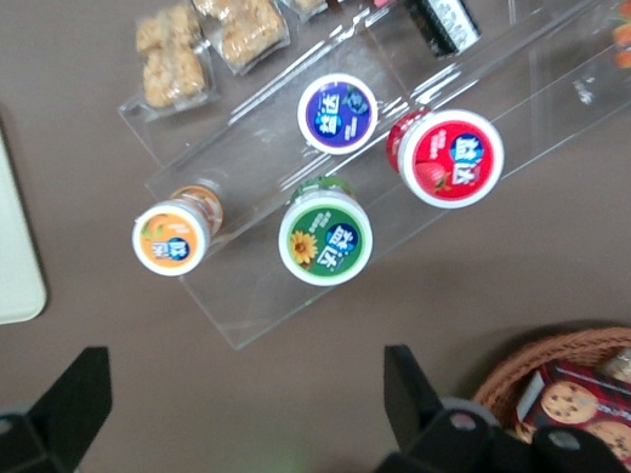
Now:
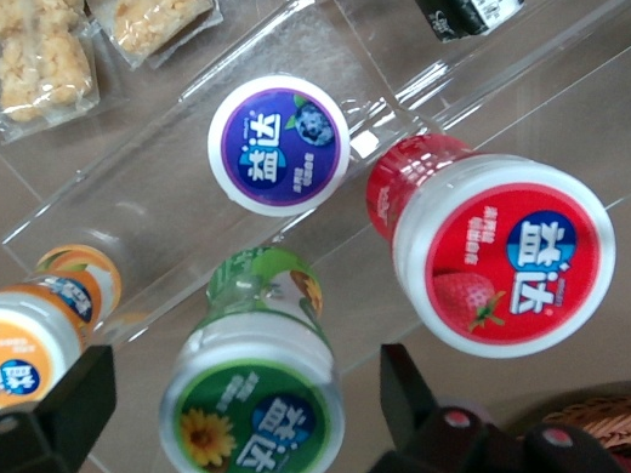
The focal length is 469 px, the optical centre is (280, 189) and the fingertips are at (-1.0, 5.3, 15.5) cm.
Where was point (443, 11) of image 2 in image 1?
[435, 40]
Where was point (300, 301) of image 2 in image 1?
[347, 195]
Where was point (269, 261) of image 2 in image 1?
[328, 180]
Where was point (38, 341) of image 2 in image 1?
[191, 226]
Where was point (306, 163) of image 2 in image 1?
[352, 123]
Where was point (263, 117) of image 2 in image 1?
[330, 96]
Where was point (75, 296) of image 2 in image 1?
[204, 210]
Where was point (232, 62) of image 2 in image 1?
[303, 69]
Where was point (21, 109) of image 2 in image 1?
[159, 99]
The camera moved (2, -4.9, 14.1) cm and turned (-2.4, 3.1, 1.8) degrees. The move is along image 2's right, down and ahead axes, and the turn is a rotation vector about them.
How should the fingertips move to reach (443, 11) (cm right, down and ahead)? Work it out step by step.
Match in image 1: (435, 40)
Lens distortion: small
With the camera's turn undone = (435, 40) rotated by (2.4, -3.1, -1.8) degrees = (404, 16)
Disparity in x = 404 - 443 = -39 px
Pixels from centre = 404 - 280 = 124 px
Depth = (focal length * move right - pixels from centre * move ahead) / disparity = (469 * 2 - 124 * 14.1) / (-39) = (938 - 1748.4) / (-39) = -810.4 / (-39) = 20.8 cm
Right of the camera = (x - centre x) * depth / focal length = (443 - 280) * 20.8 / 469 = 7.2 cm
Down from the camera = (y - centre y) * depth / focal length = (11 - 189) * 20.8 / 469 = -7.9 cm
From the fingertips = (right, down, depth) - fingertips = (7.2, -7.9, 20.8) - (-1.0, 5.3, 15.5) = (8.2, -13.2, 5.3) cm
Between the fingers? no
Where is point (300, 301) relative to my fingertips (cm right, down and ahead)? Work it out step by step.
Match in image 1: (347, 195)
Lens distortion: small
With the camera's turn undone = (347, 195) rotated by (2.4, -3.1, -1.8) degrees = (321, 174)
Disparity in y = 174 - 301 = -127 px
Pixels from centre = 174 - 189 = -15 px
Depth = (focal length * move down - pixels from centre * move ahead) / disparity = (469 * (-4.9) - (-15) * 14.1) / (-127) = (-2298.1 - (-211.5)) / (-127) = -2086.6 / (-127) = 16.4 cm
Right of the camera = (x - centre x) * depth / focal length = (300 - 280) * 16.4 / 469 = 0.7 cm
Down from the camera = (y - centre y) * depth / focal length = (301 - 189) * 16.4 / 469 = 3.9 cm
From the fingertips = (right, down, depth) - fingertips = (0.7, 3.9, 16.4) - (-1.0, 5.3, 15.5) = (1.7, -1.4, 0.9) cm
Between the fingers? maybe
